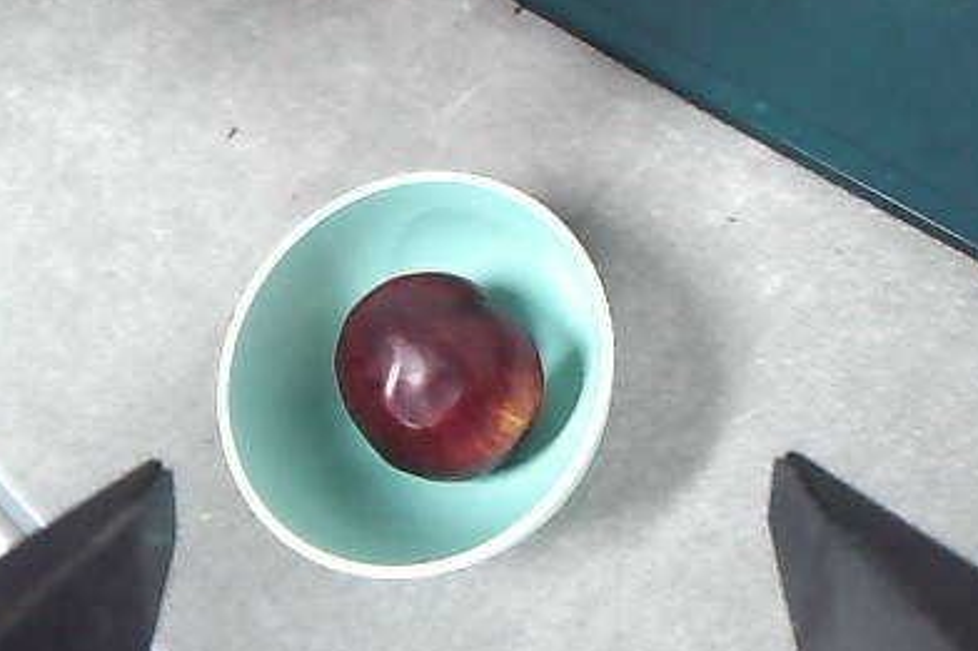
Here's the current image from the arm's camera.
Find the true width of the dark maroon plum at x=442, y=382.
62 mm
Camera distance of the bowl at x=348, y=512?
337 mm
What is the true 3D distance from the bowl at x=348, y=512 to the dark maroon plum at x=442, y=382?
53 mm
So how far away from us is the dark maroon plum at x=442, y=382 in this picture?
319 mm
